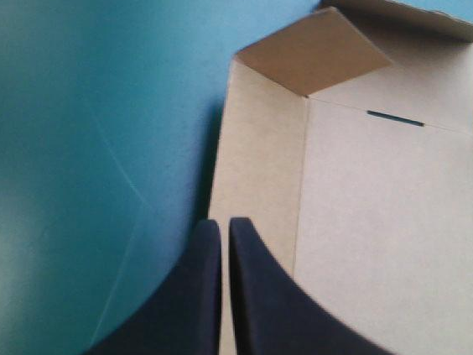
Q1. What's the distance between the gripper's fingertips and the box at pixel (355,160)?
A1. Estimated at 29.6 centimeters.

